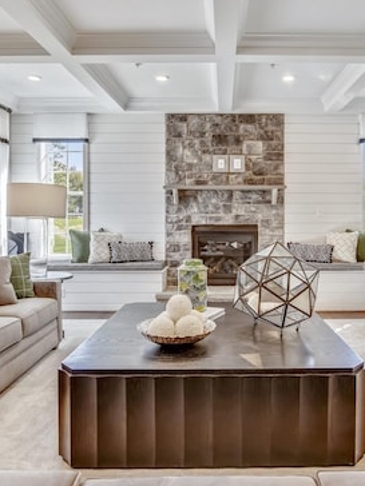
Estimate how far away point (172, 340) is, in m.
2.02
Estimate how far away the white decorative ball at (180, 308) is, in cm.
211.1
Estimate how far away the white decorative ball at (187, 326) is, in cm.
202.7
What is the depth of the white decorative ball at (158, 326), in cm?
201.8
